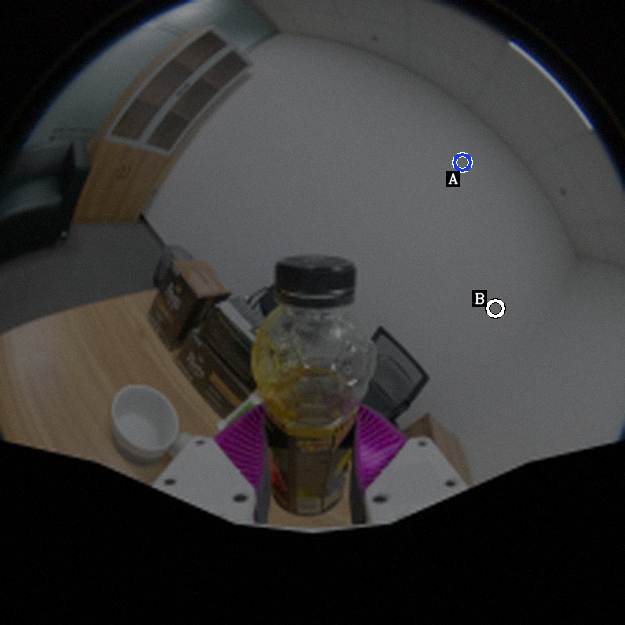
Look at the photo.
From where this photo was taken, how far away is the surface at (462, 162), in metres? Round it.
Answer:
1.2 m
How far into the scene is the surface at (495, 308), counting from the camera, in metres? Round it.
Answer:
1.3 m
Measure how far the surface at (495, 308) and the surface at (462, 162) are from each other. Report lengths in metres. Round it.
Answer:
1.0 m
